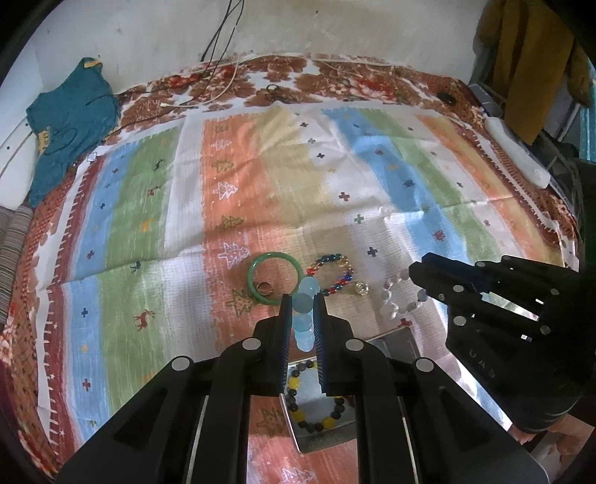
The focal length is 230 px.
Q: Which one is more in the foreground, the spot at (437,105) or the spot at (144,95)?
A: The spot at (144,95)
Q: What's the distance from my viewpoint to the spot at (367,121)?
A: 53.2 cm
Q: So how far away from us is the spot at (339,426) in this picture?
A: 19.7 cm
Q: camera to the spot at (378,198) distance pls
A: 37.6 cm
